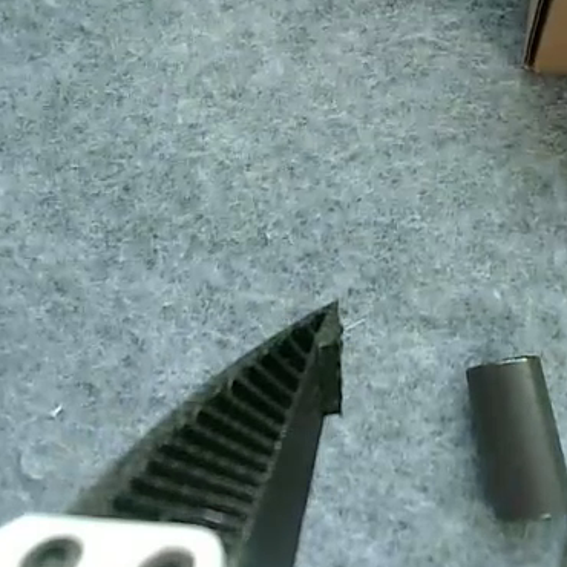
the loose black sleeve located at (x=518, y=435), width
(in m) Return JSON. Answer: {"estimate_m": 0.018}
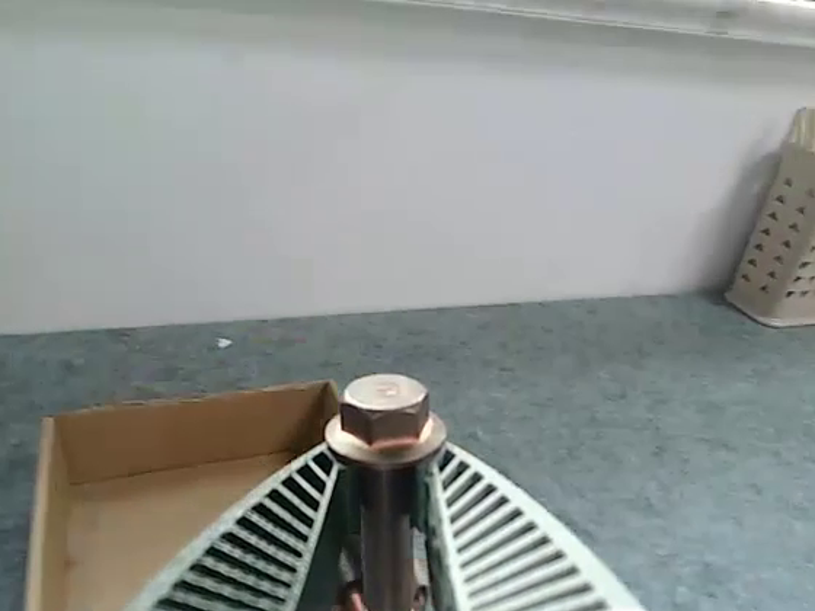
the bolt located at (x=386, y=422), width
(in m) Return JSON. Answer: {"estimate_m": 0.015}
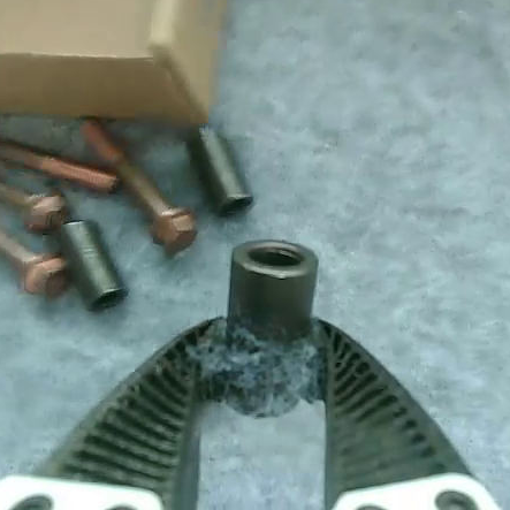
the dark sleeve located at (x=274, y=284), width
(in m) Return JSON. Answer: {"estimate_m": 0.017}
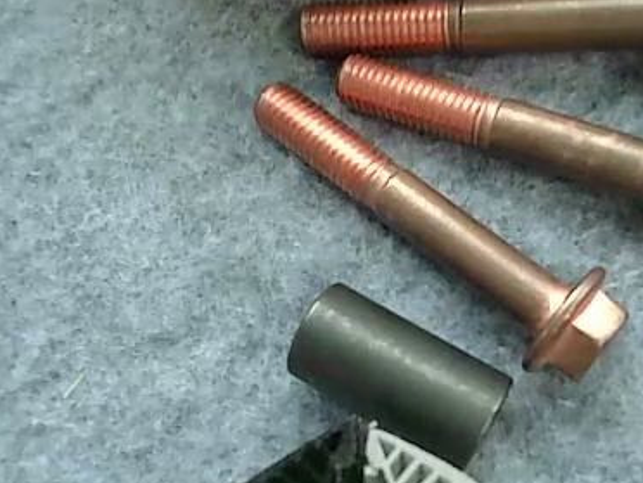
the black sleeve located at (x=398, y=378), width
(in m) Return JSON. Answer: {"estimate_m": 0.017}
